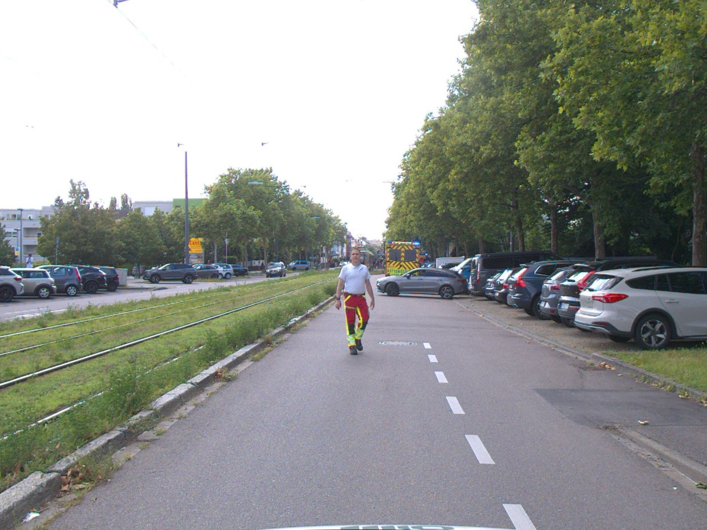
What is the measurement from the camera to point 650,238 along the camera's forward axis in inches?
1634

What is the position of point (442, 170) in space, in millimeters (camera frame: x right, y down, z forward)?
(4668, -4688, 37164)

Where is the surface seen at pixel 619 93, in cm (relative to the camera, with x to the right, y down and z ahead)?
(532, -327, 1421)

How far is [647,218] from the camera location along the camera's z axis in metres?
38.3

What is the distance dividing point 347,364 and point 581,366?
143 inches

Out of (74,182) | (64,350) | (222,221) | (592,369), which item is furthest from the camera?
(222,221)

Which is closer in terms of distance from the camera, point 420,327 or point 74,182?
point 420,327

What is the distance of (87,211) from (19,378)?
5135cm

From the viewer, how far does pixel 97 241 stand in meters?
57.7

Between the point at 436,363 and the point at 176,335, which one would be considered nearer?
the point at 436,363

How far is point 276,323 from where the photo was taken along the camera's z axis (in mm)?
15660

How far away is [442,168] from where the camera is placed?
1497 inches

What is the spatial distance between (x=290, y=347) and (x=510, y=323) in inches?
328

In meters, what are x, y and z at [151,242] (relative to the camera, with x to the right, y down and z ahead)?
(-20.62, -2.18, 72.88)

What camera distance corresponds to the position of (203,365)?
32.9 ft

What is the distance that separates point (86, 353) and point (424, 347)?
5.91 metres

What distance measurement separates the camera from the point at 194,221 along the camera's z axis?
72.8 metres

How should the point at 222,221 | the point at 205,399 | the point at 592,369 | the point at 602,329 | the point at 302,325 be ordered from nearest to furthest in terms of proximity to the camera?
the point at 205,399
the point at 592,369
the point at 602,329
the point at 302,325
the point at 222,221

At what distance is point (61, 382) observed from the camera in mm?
9317

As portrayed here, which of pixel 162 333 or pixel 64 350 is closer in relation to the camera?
pixel 64 350

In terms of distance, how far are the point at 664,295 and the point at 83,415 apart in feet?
34.1

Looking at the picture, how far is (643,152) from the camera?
16404 mm

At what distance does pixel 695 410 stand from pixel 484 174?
88.4 feet
